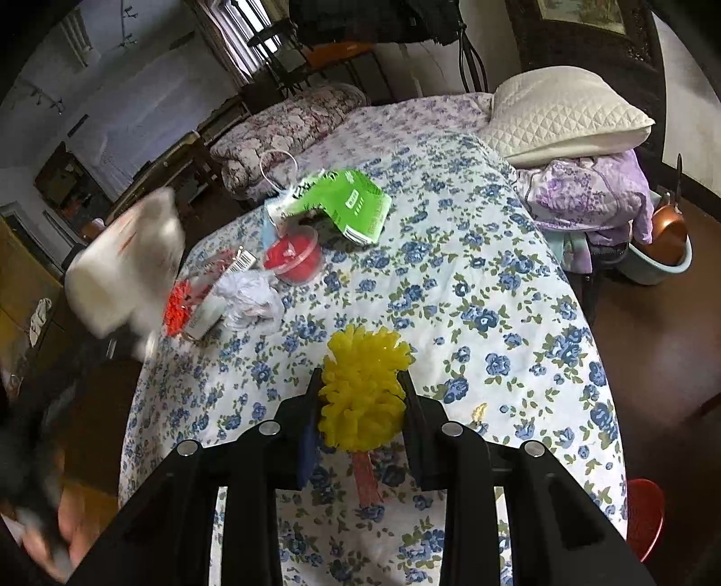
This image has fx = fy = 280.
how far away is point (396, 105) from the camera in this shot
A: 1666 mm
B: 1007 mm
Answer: B
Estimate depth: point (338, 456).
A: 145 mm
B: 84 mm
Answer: A
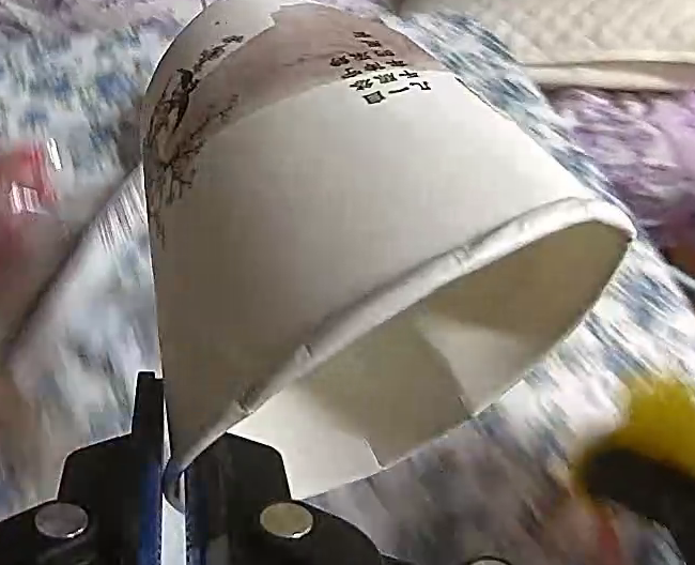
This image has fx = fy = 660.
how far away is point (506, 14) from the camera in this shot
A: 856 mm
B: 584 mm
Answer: B
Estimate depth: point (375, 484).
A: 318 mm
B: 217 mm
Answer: B
